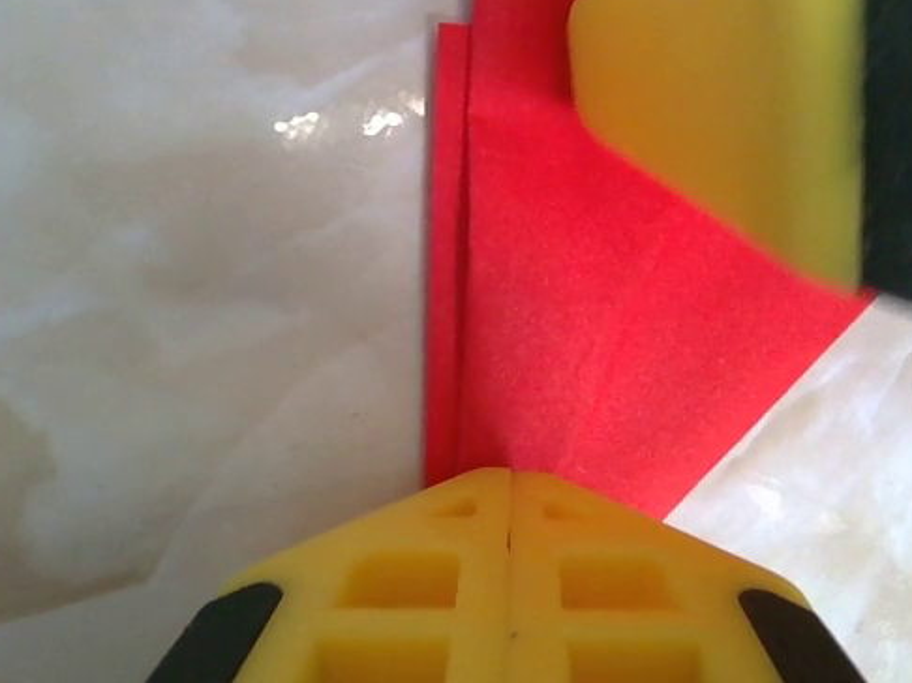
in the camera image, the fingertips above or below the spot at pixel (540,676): above
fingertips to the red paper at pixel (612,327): 2.7 centimeters
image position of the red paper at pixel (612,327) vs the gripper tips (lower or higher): higher
